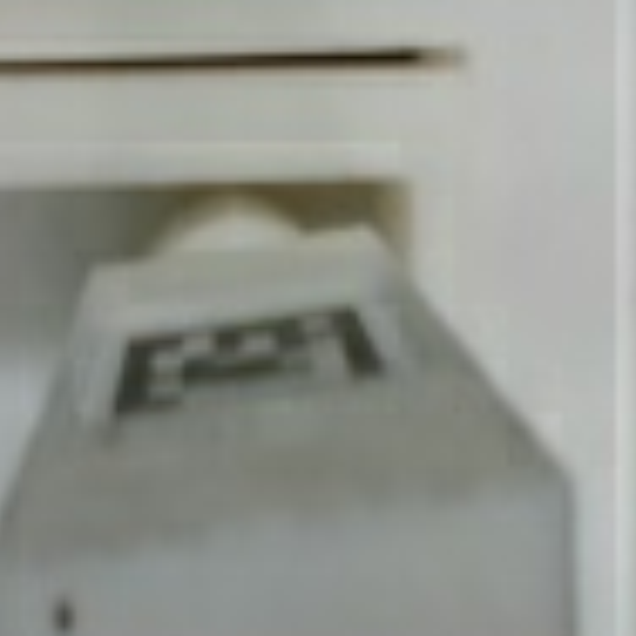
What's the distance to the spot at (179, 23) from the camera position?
About 11.4 centimeters.
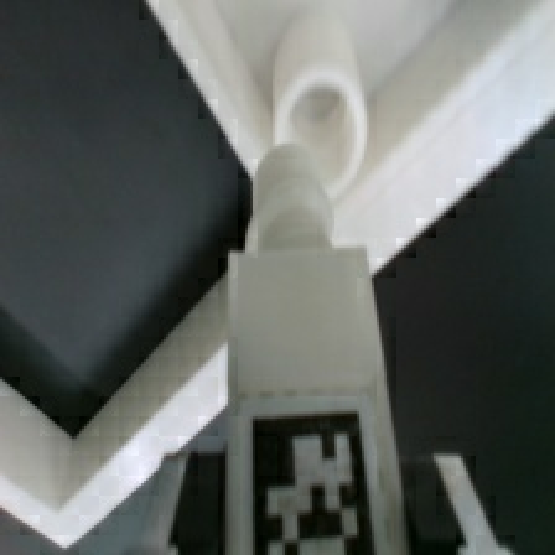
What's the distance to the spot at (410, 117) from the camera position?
About 14.1 centimeters.
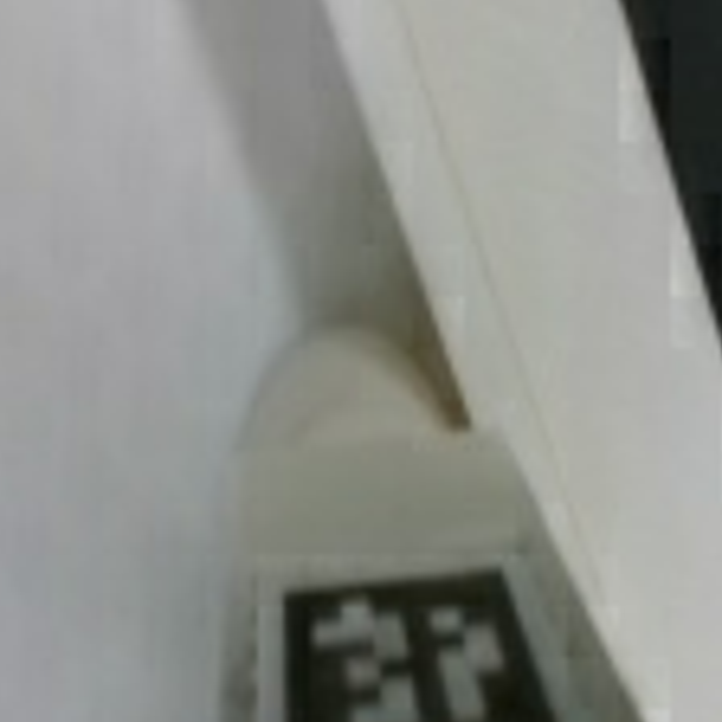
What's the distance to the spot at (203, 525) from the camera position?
About 14.4 centimeters.
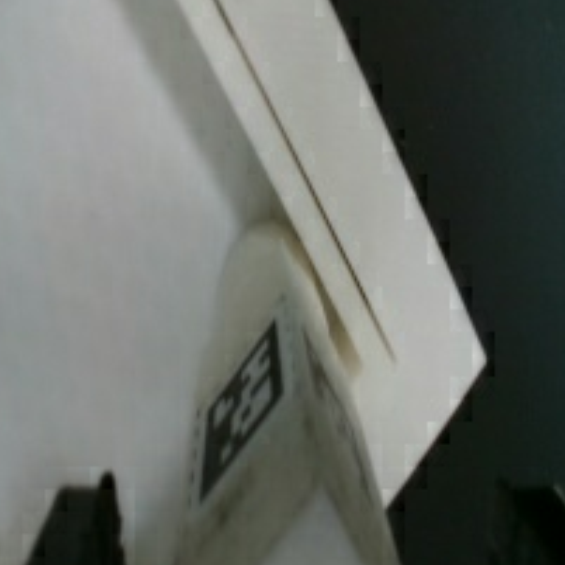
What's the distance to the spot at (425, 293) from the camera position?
About 12.6 centimeters.
